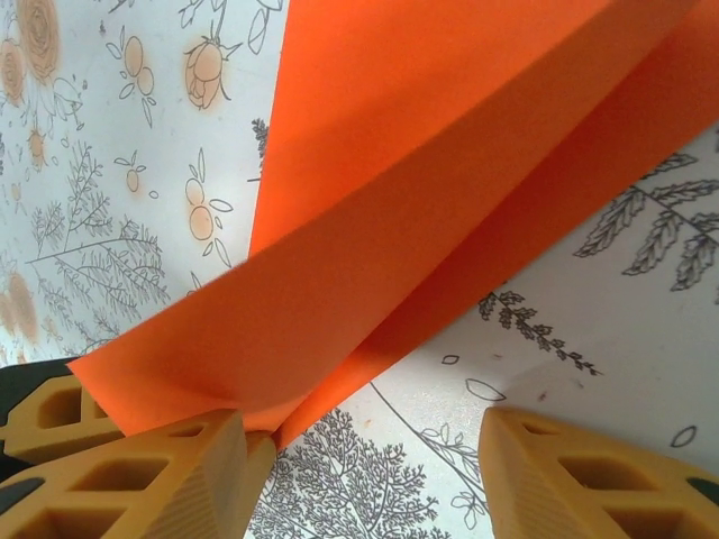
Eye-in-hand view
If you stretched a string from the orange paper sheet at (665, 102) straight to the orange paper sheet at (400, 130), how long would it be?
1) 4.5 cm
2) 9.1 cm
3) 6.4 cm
1
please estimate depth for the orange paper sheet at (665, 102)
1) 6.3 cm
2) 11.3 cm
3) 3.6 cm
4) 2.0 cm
1
